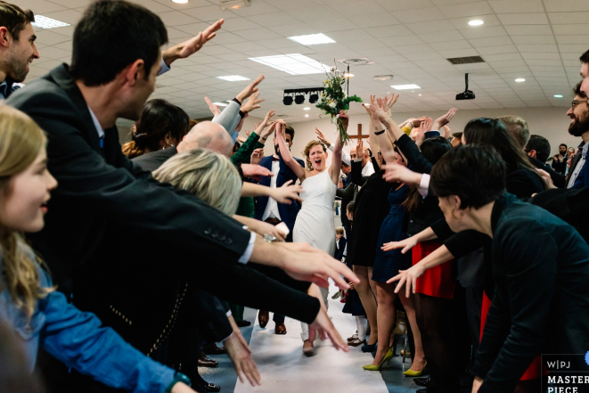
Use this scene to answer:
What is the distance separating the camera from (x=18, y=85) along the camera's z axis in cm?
295

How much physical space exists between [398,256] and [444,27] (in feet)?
17.2

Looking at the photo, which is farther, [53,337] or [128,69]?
[128,69]

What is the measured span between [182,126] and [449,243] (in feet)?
4.55

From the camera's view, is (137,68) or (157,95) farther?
(157,95)

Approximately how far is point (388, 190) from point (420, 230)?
2.57 ft

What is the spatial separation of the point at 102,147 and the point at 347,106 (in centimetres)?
454

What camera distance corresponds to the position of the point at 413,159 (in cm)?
285

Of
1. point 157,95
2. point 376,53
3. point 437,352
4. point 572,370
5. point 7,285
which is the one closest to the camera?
point 7,285

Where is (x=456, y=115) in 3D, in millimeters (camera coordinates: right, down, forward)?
(5174, -2586, 15975)

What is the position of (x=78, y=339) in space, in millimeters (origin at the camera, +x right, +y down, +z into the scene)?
(-403, 267, 938)

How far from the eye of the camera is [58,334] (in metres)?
0.94

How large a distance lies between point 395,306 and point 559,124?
13.4m

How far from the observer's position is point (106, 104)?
120 cm

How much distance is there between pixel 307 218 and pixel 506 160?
220 cm

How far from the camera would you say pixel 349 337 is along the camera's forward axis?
4.52 metres

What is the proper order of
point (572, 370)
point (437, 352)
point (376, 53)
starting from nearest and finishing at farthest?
point (572, 370) < point (437, 352) < point (376, 53)

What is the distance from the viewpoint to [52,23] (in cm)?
756

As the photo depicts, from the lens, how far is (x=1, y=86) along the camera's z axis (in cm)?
259

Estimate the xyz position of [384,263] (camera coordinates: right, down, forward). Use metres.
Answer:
(0.64, 0.48, 3.58)

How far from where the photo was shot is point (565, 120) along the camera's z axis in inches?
578

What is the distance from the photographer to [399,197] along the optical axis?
11.8 ft

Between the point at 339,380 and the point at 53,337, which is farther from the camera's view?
the point at 339,380
